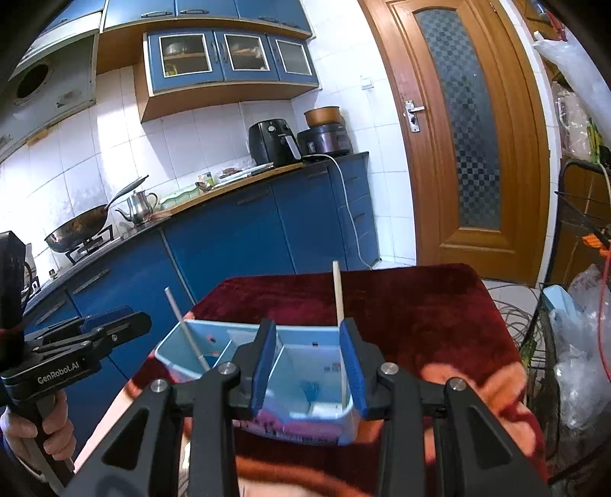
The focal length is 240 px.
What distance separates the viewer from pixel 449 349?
0.236 m

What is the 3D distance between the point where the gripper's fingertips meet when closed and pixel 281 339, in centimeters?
7.7

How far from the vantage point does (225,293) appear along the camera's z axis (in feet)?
1.629

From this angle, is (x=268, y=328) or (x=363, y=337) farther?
(x=363, y=337)

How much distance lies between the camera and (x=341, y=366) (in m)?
0.178

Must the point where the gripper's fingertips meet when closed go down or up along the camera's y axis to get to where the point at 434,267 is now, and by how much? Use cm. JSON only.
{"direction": "up", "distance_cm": 3.4}

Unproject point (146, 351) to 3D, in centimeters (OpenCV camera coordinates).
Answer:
(-54.5, 29.4, 62.4)

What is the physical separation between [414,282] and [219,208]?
657mm

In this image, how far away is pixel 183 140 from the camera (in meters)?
1.011

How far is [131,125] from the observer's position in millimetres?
782

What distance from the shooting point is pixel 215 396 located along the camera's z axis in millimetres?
61

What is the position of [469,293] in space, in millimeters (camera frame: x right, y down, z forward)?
(261, 44, 308)

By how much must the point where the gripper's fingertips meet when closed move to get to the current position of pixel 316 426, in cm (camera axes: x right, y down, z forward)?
(0.7, 8.9, 2.3)

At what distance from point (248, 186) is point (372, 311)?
0.676 metres

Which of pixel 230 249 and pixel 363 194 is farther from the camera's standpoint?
pixel 363 194

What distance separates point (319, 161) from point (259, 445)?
3.621 ft

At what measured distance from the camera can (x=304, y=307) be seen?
0.392m

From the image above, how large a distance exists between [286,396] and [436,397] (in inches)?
6.29

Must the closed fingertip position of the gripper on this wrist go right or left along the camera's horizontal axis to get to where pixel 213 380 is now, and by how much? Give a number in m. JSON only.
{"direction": "left", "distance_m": 0.033}

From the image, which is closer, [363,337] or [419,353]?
[419,353]

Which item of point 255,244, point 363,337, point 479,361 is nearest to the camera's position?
point 479,361

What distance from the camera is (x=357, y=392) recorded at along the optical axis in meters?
0.076

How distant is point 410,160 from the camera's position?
1.099 meters

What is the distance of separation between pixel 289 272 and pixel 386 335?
777 millimetres

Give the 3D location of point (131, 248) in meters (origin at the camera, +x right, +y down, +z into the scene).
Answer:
(-0.525, -0.052, 0.561)

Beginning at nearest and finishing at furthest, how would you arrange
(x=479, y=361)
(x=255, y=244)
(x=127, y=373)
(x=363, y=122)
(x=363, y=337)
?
(x=479, y=361) → (x=363, y=337) → (x=127, y=373) → (x=255, y=244) → (x=363, y=122)

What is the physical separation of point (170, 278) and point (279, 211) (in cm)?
50.6
